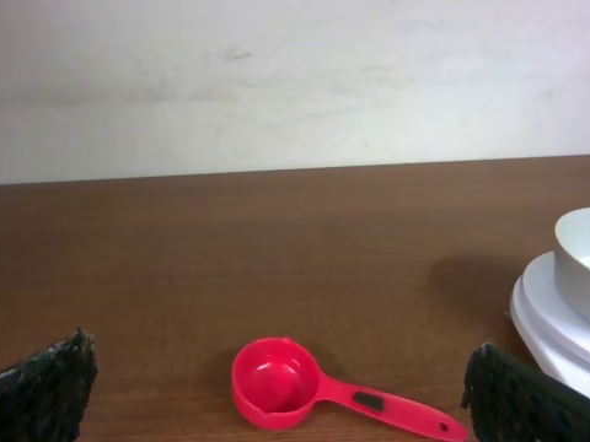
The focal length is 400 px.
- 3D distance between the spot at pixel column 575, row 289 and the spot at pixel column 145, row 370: 31.4 centimetres
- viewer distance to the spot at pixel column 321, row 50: 54.8 centimetres
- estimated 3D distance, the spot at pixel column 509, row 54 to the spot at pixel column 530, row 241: 28.7 centimetres
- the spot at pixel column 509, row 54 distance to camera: 56.0 centimetres
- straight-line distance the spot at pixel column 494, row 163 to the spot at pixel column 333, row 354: 46.0 centimetres
